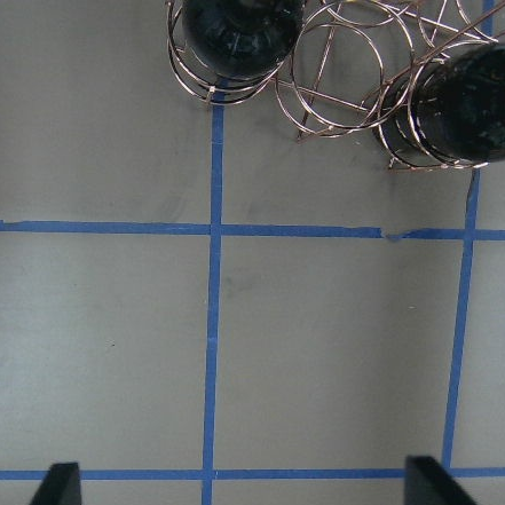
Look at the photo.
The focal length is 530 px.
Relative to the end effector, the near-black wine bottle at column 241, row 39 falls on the right.
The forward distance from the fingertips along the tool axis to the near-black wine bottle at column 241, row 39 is 149 millimetres.
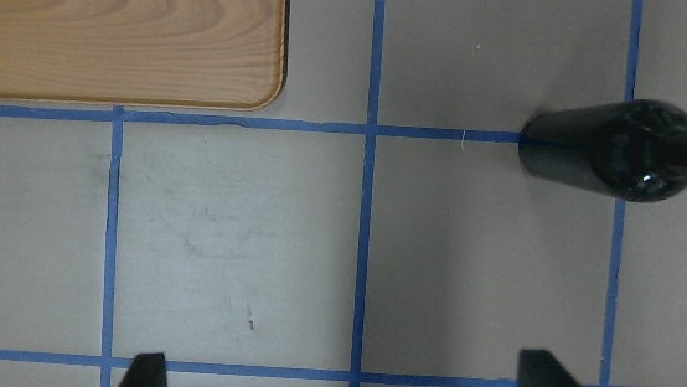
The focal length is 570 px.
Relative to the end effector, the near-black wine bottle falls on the right.
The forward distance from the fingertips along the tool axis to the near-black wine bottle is 223 millimetres.
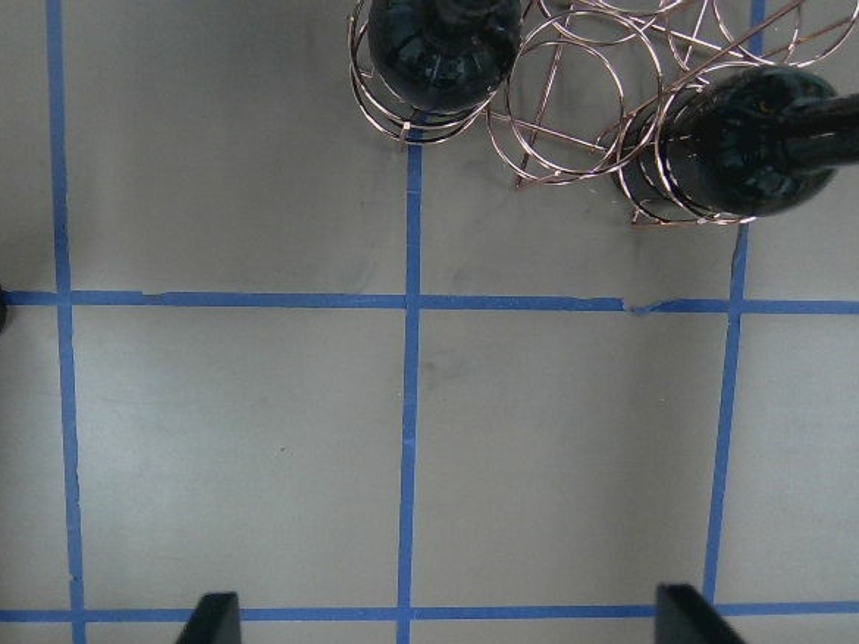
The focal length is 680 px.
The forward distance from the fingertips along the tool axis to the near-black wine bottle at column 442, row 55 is 150 millimetres.
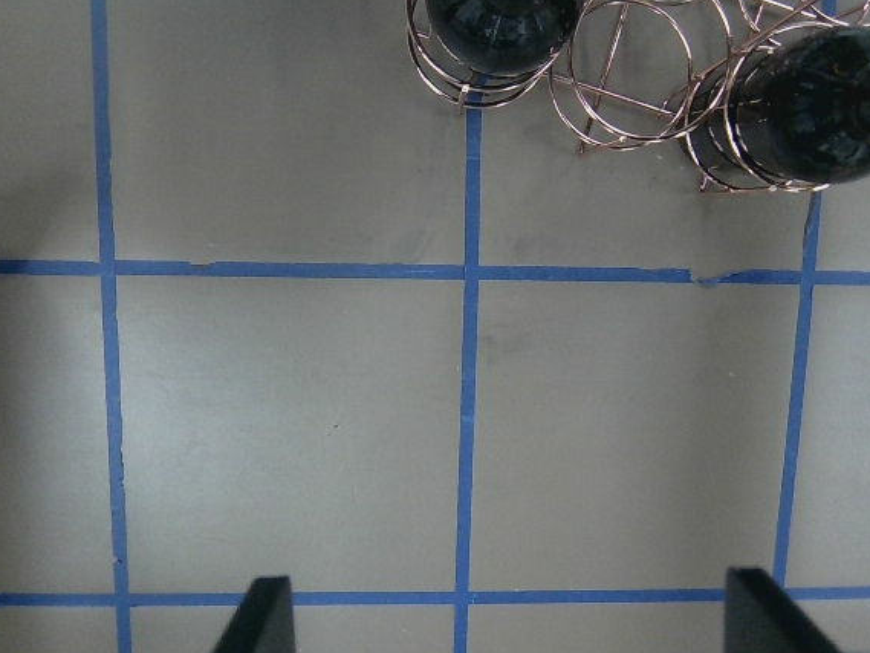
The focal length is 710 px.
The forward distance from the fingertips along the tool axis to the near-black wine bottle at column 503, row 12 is 148 millimetres.
